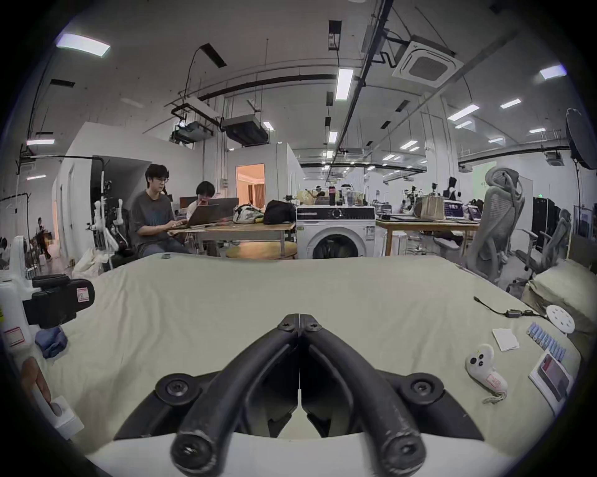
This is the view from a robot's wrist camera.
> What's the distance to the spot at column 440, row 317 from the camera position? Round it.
0.4 metres.
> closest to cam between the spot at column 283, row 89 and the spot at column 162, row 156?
The spot at column 162, row 156.
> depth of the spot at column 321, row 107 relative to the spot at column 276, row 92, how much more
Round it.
1.3 metres.
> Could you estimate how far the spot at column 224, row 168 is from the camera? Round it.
5.8 metres.
